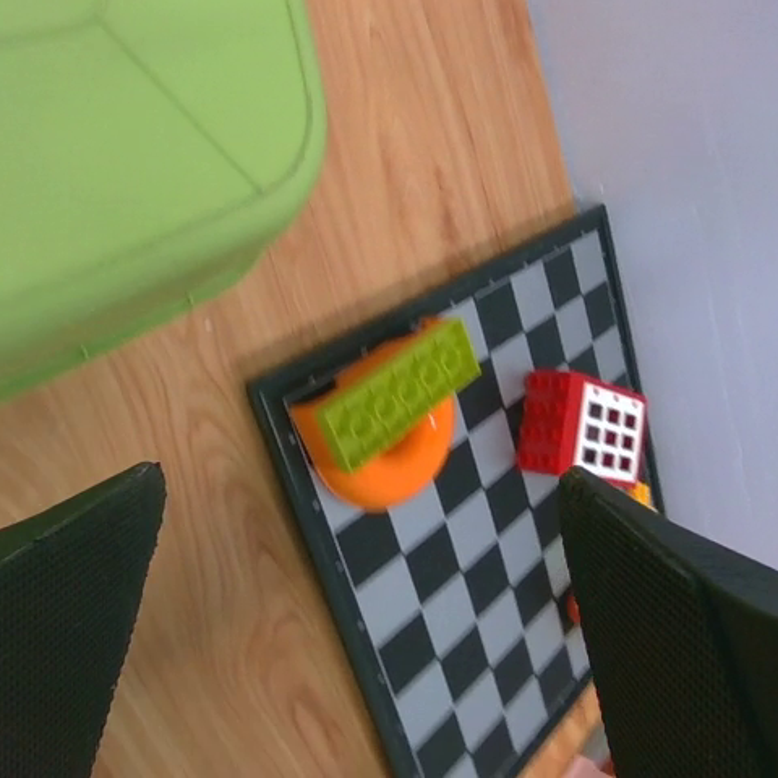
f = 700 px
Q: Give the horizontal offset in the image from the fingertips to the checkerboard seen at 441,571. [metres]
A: Right: 0.037 m
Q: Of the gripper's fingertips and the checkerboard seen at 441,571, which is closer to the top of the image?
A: The gripper's fingertips
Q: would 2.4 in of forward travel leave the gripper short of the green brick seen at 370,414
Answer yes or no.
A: Yes
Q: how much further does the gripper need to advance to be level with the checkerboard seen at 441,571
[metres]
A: 0.094 m
